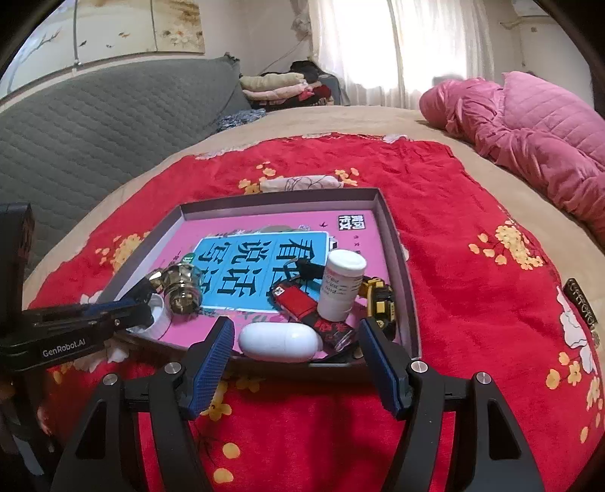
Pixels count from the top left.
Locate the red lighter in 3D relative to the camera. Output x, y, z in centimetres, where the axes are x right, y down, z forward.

(-0.2, 3.2, 18.4)

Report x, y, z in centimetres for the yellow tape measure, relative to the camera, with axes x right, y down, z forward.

(4.9, 2.4, 13.4)

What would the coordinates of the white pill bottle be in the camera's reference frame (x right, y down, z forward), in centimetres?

(2.8, 1.8, 15.1)

